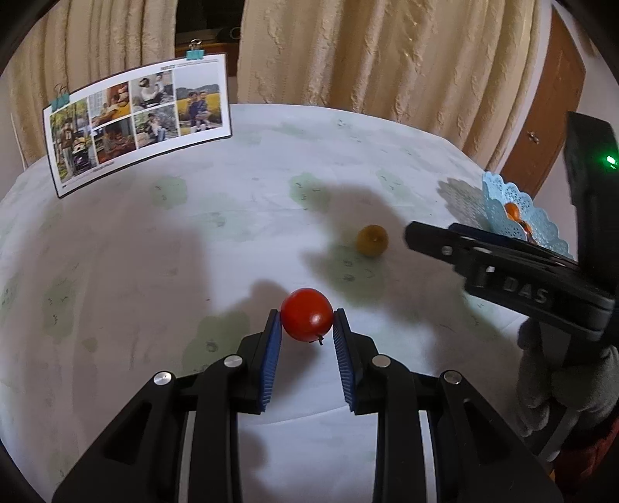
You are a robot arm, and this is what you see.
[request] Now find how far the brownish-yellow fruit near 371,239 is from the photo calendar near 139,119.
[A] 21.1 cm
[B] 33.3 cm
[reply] B
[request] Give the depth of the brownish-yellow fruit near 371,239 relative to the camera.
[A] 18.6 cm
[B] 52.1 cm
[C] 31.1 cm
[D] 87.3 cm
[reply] A
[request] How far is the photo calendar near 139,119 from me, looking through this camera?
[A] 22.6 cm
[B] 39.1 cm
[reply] A
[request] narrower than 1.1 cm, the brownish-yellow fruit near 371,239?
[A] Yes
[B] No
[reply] B
